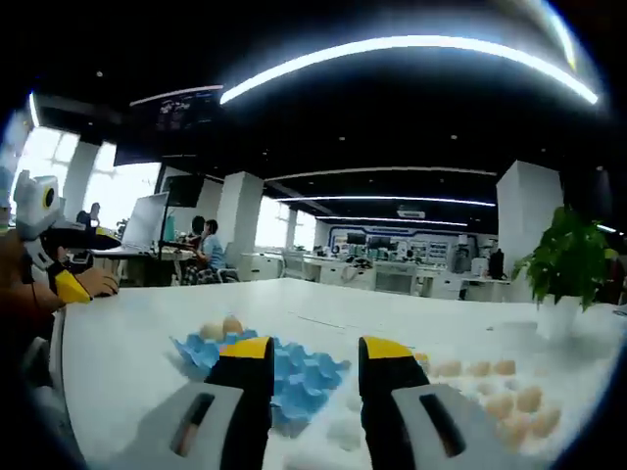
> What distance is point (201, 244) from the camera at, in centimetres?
That's 241.9 centimetres.
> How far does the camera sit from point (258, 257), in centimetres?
Approximately 351.2 centimetres.
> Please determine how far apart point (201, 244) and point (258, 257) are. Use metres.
Roughly 1.220 metres.
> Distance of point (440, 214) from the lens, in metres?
Close to 4.547 metres.
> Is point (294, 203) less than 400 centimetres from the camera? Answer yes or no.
no
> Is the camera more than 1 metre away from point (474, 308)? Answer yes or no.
no
